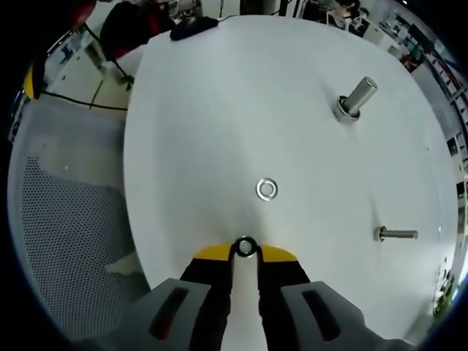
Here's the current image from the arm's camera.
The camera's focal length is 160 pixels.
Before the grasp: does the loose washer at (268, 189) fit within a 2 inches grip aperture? yes
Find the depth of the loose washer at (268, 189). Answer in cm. Approximately 13.1 centimetres.
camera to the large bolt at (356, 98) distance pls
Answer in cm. It's about 11.2 centimetres away.
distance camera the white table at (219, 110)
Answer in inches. The camera is 5.9 inches from the white table at (219, 110).
